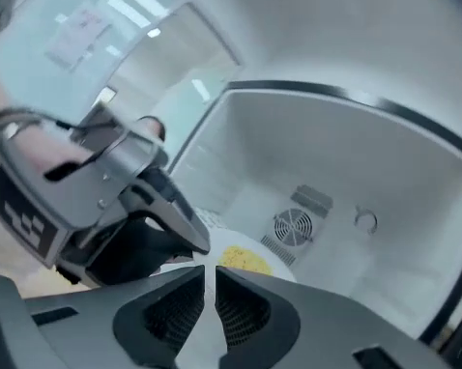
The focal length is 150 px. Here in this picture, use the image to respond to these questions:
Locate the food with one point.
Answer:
(246,260)

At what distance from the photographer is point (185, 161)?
0.858 ft

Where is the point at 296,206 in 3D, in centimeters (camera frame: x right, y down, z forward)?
(14.8, 4.7, 31.9)

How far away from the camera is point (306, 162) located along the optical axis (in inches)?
12.09

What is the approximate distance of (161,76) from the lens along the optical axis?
7.143 feet

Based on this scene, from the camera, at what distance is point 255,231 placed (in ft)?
1.144

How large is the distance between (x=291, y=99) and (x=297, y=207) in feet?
0.737

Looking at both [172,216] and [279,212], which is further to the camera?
[279,212]

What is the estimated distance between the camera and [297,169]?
345 mm

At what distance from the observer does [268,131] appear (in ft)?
0.944

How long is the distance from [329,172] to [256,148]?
179 mm

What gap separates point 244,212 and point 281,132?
8.58 inches

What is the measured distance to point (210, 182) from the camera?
32.4 centimetres

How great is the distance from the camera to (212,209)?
366 millimetres

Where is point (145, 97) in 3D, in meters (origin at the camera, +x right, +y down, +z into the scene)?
(-1.558, -1.679, 2.270)

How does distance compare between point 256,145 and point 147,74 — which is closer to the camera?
point 256,145

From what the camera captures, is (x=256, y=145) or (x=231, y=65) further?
(x=231, y=65)

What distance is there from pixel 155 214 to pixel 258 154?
0.332 metres
